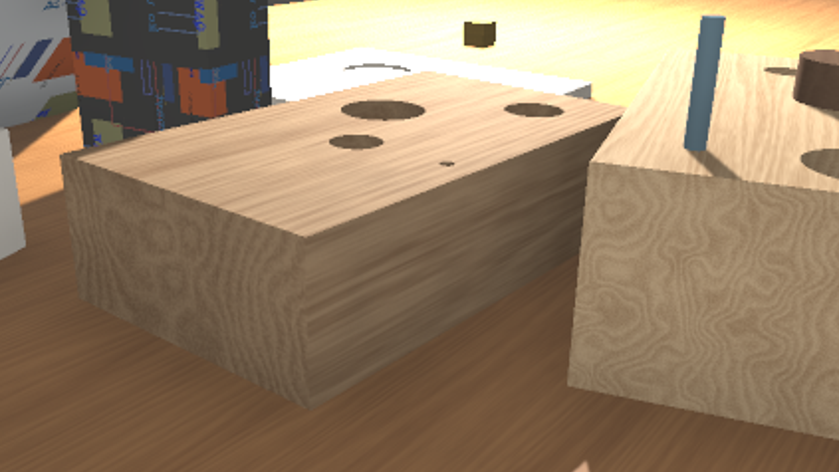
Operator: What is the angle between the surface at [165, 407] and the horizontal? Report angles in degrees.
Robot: 0 deg.
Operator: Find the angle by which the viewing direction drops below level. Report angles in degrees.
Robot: 21 deg.
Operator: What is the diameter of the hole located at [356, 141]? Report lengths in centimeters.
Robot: 2.0 cm.
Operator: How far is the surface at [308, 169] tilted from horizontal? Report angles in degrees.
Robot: 0 deg.
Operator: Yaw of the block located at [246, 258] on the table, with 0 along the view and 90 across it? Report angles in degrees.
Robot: 38 deg.
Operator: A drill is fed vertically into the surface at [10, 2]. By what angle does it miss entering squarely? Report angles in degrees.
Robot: 44 deg.
